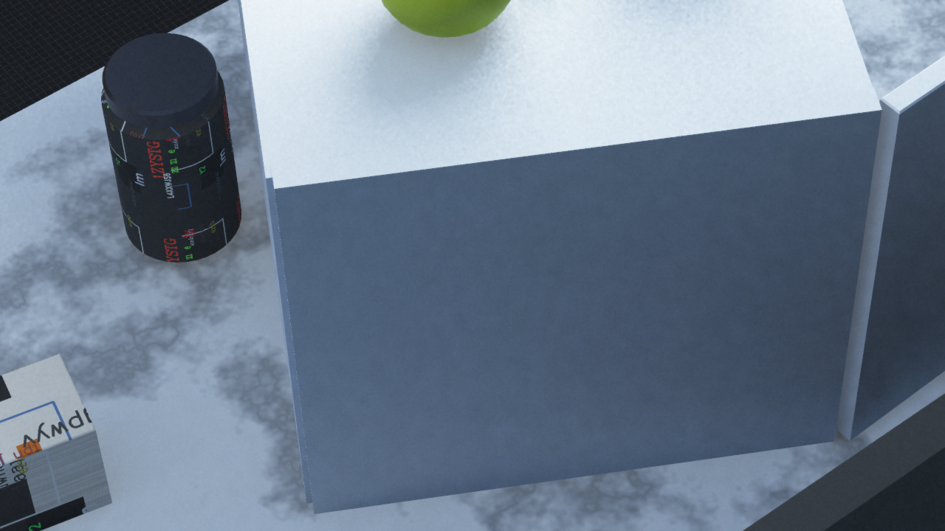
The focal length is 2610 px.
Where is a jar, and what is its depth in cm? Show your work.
Pixel: (171, 147)
Opposite edges: (152, 34), (190, 260)
Apparent span = sqrt((190 - 152)^2 + (260 - 34)^2) = 229 px
Physical span ≈ 15.1 cm
Distance = focal length * physical span / apparent span = 2610 * 15.1 / 229 = 172.1 cm
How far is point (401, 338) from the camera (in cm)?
142.3
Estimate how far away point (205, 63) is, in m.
1.579
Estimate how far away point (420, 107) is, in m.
1.349
